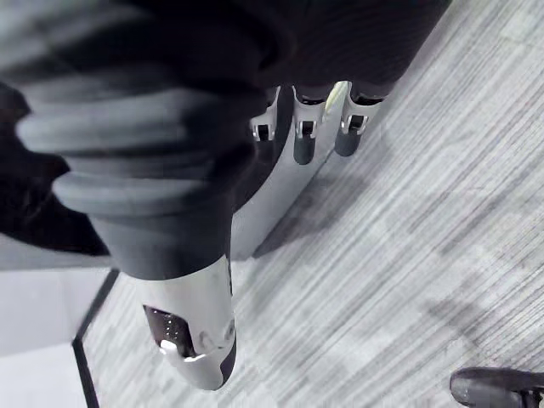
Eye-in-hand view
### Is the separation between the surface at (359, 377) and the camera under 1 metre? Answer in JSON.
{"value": true}

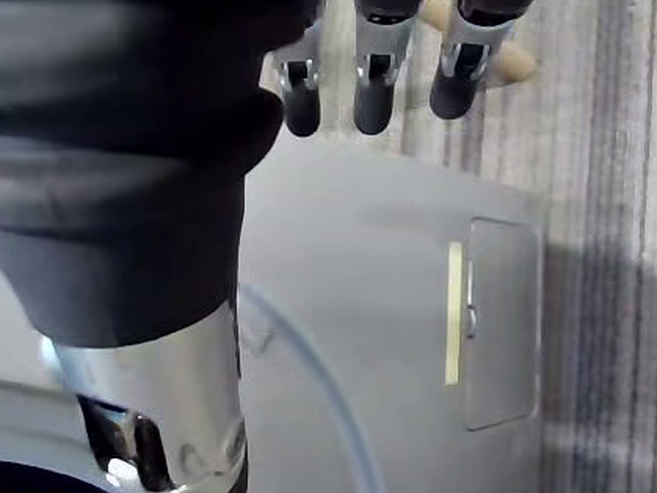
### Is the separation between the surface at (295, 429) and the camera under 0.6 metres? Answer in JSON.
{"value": true}

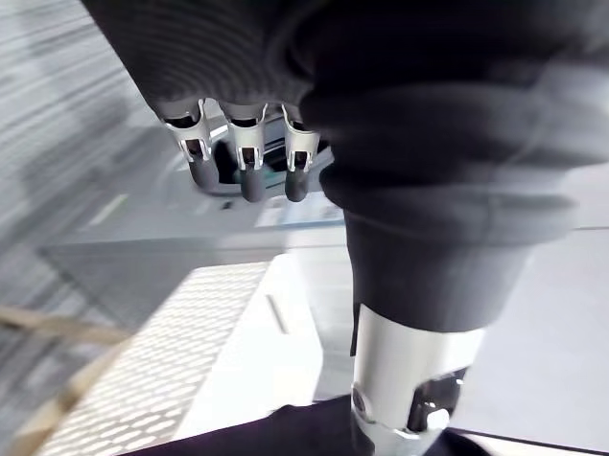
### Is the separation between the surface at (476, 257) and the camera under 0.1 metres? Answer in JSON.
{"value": true}

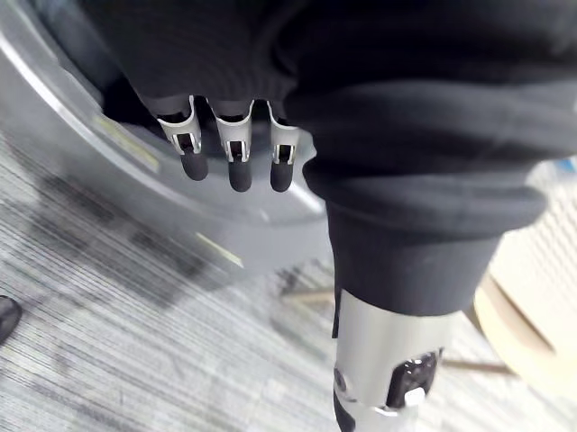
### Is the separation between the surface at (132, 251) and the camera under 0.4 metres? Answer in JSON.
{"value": false}

